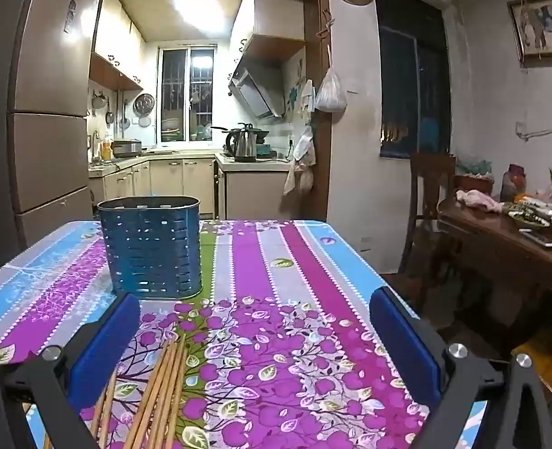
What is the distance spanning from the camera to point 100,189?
152.9 centimetres

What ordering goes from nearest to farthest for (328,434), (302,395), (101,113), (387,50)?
(328,434) → (302,395) → (387,50) → (101,113)

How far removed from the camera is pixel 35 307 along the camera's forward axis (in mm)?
296

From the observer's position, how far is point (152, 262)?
36.3 cm

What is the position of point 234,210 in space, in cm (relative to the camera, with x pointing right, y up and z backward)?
(-26.8, 9.0, -180.1)

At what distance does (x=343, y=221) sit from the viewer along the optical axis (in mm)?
1681

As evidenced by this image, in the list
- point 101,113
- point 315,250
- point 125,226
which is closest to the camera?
point 125,226

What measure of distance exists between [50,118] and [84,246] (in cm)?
67.9

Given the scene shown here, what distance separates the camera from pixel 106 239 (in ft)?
1.138

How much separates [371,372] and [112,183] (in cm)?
192.6

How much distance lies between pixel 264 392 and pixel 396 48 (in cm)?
208.9

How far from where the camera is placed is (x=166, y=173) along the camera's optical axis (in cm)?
298.1

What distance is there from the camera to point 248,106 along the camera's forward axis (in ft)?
9.907

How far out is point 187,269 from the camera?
1.250 ft

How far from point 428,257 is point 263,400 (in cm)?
174.0

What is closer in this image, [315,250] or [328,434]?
[328,434]

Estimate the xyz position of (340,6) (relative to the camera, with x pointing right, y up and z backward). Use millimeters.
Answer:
(426, 1326, -1285)

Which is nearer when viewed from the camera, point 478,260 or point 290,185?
point 478,260

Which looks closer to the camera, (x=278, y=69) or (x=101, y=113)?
(x=278, y=69)

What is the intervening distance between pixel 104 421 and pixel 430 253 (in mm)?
1875

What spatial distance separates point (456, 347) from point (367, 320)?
31.5cm

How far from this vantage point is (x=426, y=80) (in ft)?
5.495

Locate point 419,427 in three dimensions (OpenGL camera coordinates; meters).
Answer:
(0.140, -0.192, -0.183)
